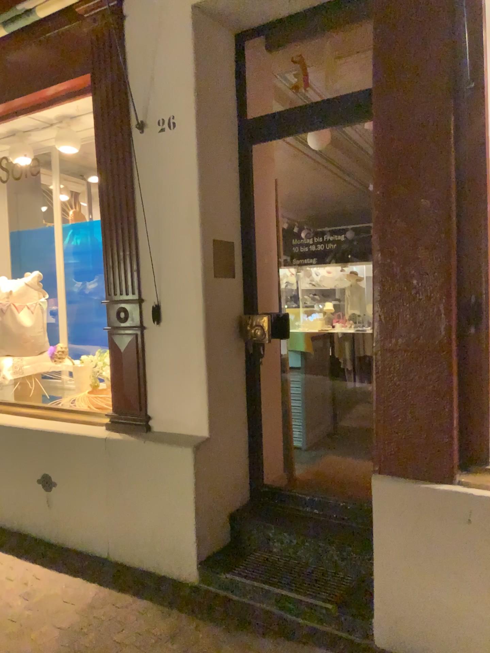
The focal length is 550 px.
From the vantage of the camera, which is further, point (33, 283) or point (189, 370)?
point (33, 283)

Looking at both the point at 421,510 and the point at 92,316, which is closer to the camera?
the point at 421,510

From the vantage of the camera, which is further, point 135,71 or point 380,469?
point 135,71

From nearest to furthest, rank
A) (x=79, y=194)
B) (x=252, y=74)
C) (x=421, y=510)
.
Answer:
(x=421, y=510) → (x=252, y=74) → (x=79, y=194)

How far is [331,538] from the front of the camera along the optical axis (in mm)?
2689

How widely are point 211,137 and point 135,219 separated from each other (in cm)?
61

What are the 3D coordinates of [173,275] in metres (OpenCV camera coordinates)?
(-0.37, -0.23, 2.89)

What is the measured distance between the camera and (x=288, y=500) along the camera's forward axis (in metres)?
3.06

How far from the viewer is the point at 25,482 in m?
3.45

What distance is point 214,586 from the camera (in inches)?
103

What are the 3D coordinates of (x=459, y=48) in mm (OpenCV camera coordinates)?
(802, -1009, 2031)

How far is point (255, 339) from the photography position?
3.07 m

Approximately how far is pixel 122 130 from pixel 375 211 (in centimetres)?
158

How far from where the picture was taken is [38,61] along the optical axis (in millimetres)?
3385

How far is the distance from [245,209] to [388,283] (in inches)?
46.5

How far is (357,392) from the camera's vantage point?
4.92 metres

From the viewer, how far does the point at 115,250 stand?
3125 mm

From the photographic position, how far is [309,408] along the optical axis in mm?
4730

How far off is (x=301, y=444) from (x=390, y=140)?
8.71 feet

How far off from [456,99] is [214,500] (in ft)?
7.20

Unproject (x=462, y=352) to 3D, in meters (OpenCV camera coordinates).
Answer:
(0.81, 0.12, 2.04)

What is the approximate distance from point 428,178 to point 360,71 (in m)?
1.90

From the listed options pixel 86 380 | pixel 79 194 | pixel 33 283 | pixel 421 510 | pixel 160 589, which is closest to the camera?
pixel 421 510
